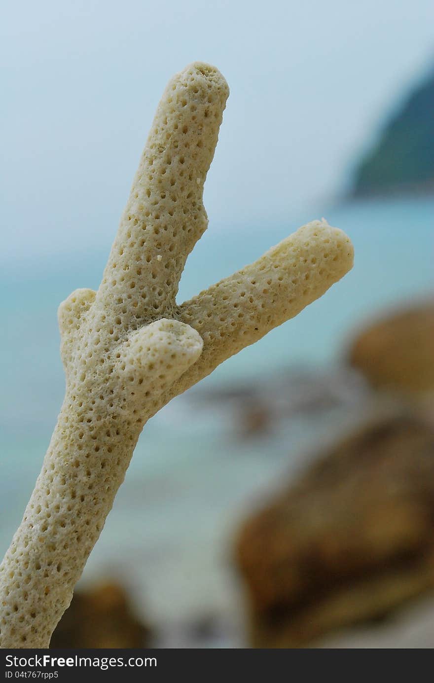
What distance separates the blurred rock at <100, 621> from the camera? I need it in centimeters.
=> 318.3 cm
